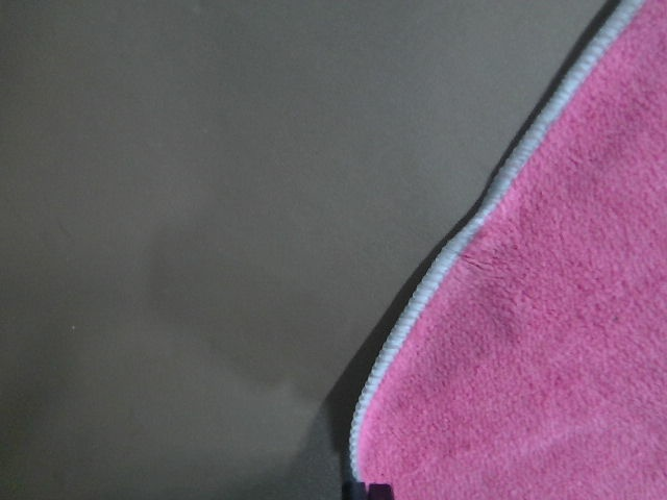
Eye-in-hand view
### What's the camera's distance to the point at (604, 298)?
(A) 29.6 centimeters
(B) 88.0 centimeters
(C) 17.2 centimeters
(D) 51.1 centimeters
(C) 17.2 centimeters

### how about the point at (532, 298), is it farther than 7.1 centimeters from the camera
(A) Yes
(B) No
(A) Yes

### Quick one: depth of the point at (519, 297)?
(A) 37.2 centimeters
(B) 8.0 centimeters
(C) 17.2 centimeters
(C) 17.2 centimeters

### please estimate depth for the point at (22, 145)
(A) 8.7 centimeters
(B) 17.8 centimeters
(B) 17.8 centimeters

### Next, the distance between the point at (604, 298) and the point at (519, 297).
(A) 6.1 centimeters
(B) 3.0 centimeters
(B) 3.0 centimeters

